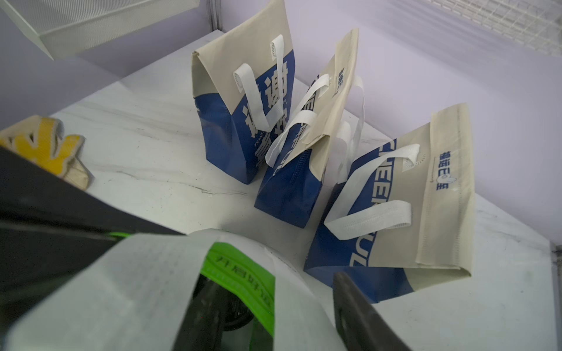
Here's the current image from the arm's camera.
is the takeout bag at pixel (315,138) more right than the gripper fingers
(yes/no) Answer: yes
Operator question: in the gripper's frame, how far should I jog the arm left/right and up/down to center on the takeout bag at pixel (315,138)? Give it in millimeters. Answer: right: 34, then up: 30
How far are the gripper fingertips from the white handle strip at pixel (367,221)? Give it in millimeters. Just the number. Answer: 162
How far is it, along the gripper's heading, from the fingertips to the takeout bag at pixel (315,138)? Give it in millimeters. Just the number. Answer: 121
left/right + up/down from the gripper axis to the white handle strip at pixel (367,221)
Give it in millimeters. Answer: right: 100, then down: 58
